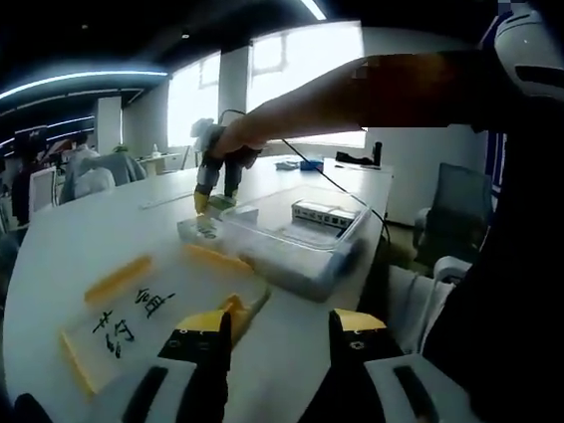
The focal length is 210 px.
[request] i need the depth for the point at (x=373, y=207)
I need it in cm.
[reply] 55.2 cm.
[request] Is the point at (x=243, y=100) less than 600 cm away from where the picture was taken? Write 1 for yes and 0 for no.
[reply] 1
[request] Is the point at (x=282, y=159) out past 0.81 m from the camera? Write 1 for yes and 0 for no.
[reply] 1
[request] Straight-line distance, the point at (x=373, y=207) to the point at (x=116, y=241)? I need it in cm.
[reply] 64.0 cm.
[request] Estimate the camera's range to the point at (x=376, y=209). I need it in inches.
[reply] 20.9 in.
